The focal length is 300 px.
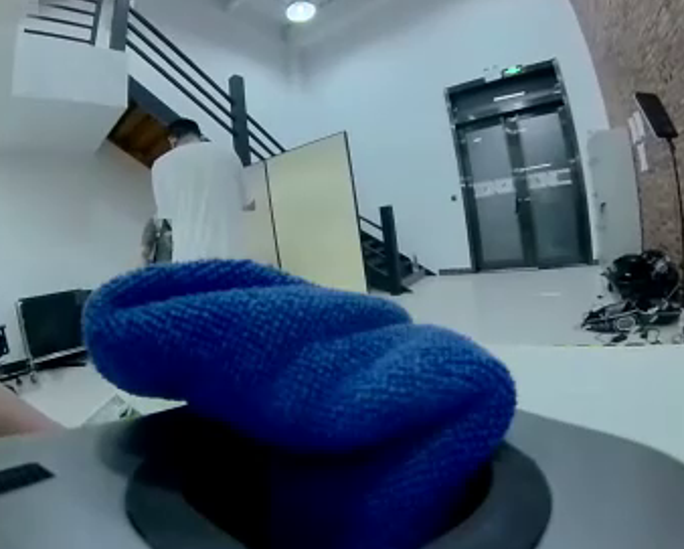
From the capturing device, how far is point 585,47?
3.06 meters

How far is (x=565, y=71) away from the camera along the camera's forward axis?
3.35 meters

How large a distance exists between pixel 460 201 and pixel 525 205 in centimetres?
106.2

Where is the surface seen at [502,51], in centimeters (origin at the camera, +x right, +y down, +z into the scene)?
(259.1, -348.4, 375.9)

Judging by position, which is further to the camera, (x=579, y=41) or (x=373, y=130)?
(x=373, y=130)

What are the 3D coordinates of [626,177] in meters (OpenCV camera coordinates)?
(3.397, -1.055, 2.723)

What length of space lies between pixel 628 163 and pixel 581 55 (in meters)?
2.00

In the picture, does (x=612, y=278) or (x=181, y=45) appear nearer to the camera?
(x=612, y=278)

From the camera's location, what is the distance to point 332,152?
2311 mm

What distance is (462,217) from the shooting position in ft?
16.03

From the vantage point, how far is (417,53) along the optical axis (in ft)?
14.72

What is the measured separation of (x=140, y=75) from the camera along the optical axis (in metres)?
3.08

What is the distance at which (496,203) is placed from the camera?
461.7 centimetres

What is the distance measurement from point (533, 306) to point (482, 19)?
4.60m

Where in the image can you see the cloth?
(302,373)

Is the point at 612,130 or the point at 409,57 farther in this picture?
the point at 409,57

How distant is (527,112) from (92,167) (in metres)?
6.32

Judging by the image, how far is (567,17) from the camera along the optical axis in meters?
3.03
